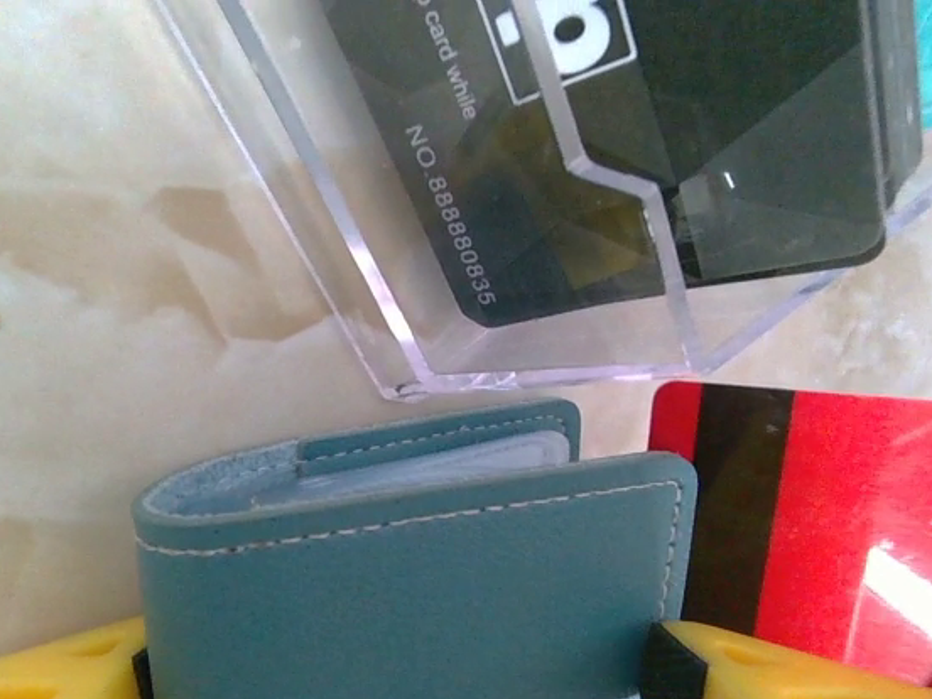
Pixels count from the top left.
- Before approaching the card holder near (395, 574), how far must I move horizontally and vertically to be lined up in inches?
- 0.1 in to the left / 0.9 in up.
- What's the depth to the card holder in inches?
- 2.9 in.
